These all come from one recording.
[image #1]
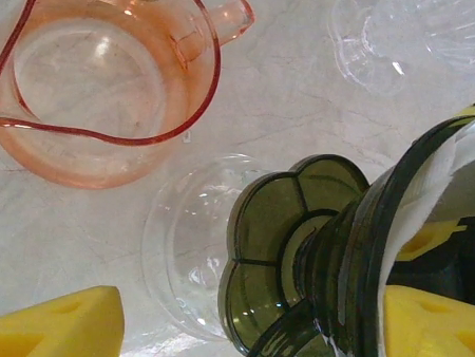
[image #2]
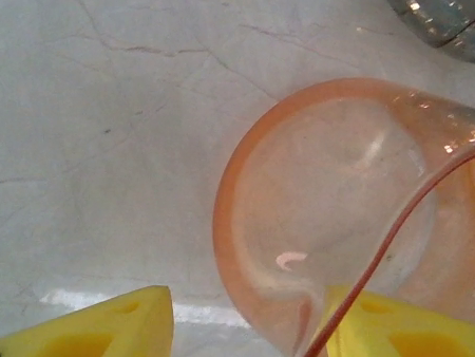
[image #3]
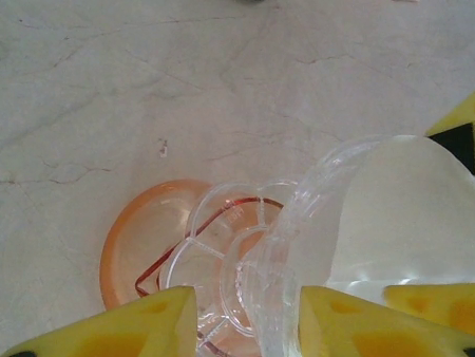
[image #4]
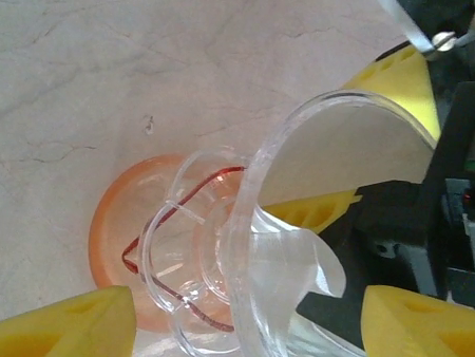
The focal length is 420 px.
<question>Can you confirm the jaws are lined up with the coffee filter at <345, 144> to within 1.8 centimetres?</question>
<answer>No.</answer>
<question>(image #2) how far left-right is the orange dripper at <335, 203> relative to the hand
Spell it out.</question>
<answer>Right by four centimetres.</answer>
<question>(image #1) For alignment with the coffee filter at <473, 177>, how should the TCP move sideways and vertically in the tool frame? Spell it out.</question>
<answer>Right by seven centimetres and up by one centimetre.</answer>
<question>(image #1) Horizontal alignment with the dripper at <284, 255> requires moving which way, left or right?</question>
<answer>Right.</answer>
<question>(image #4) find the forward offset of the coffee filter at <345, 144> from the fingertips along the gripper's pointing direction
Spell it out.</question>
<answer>Six centimetres.</answer>
